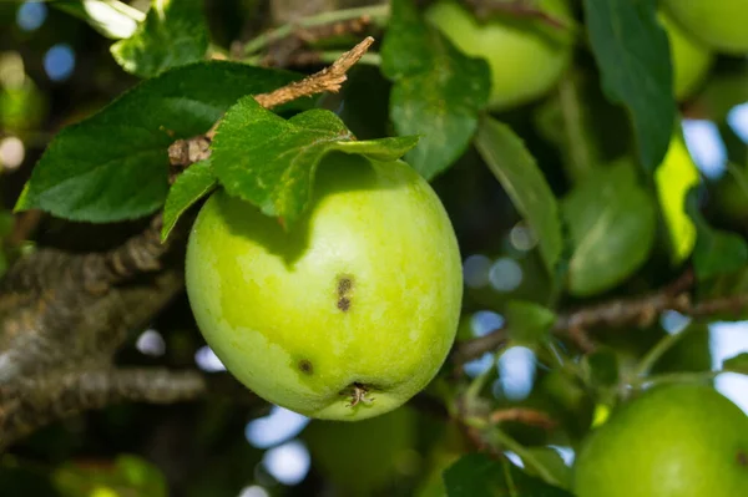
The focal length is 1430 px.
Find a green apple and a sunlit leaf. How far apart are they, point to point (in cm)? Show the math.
Green apple: pixel (330, 292), depth ~ 34.7 cm
Sunlit leaf: pixel (286, 155), depth ~ 33.6 cm
Gap across the image ~ 3.4 cm
Depth gap = 34.7 - 33.6 = 1.1 cm
Total distance = sqrt(gap across the image**2 + depth gap**2) = sqrt(3.4**2 + 1.1**2) = 3.6 cm
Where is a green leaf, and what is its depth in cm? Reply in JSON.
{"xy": [136, 143], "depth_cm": 40.5}
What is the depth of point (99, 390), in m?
0.483
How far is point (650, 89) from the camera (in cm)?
46.9
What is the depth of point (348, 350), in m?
0.353
